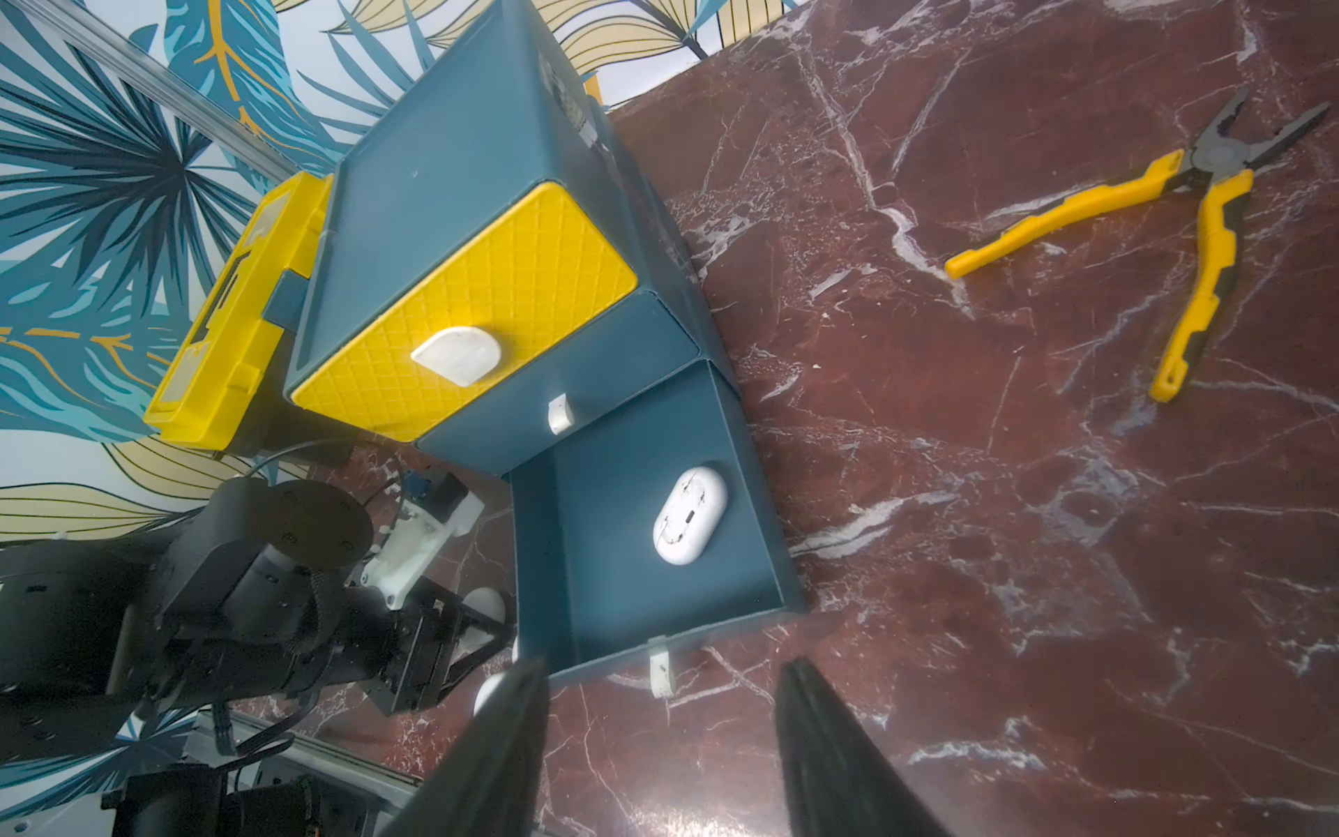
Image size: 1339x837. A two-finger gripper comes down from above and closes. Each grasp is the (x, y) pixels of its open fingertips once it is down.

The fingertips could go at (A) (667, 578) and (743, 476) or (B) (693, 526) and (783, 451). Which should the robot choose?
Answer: A

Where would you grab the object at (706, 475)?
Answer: [[670, 573], [734, 474]]

